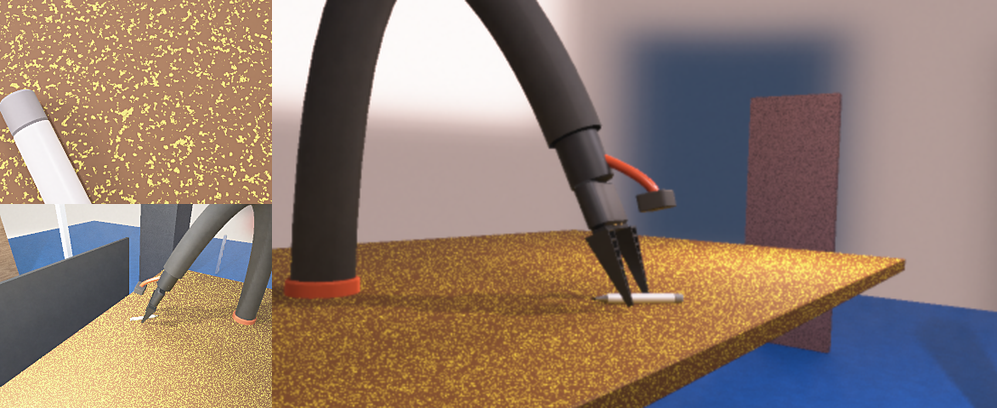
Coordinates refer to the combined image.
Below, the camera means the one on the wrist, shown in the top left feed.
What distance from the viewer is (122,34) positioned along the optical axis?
0.134 meters

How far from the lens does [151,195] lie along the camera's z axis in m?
0.121

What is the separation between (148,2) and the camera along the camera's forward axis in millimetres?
137

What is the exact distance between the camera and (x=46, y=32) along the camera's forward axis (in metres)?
0.133

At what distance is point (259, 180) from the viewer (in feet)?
0.406

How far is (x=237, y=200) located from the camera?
122 mm

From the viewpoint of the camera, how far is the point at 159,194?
12.1cm

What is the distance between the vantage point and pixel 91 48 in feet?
0.433

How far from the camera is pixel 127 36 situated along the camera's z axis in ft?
0.438
